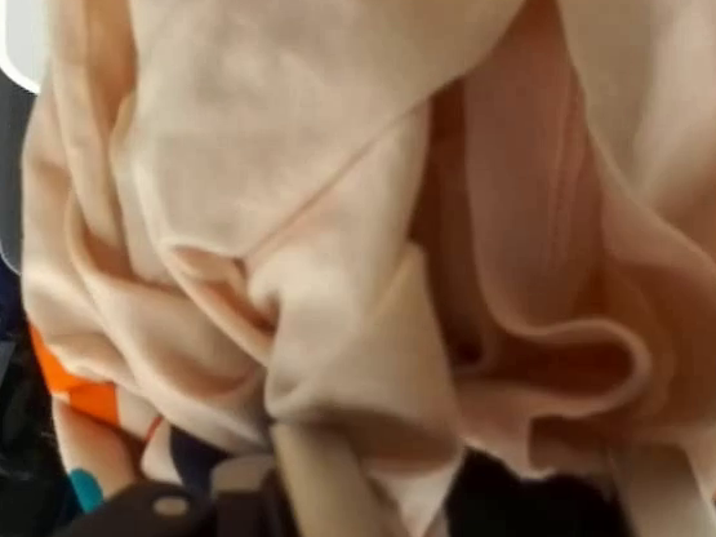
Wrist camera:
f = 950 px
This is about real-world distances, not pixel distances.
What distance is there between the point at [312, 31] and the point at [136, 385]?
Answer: Approximately 57 millimetres.
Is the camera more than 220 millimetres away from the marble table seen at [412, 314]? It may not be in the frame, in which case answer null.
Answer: null
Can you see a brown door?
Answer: No.
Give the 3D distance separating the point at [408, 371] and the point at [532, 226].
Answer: Approximately 26 millimetres.
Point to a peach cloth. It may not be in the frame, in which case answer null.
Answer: [318, 98]
